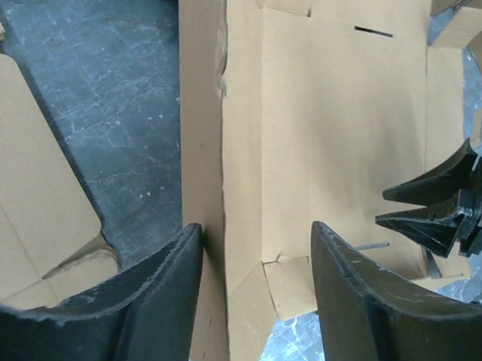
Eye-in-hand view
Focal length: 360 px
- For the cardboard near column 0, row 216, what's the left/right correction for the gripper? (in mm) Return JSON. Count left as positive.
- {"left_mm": 195}
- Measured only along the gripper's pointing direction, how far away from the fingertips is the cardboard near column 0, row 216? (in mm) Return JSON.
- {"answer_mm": 72}
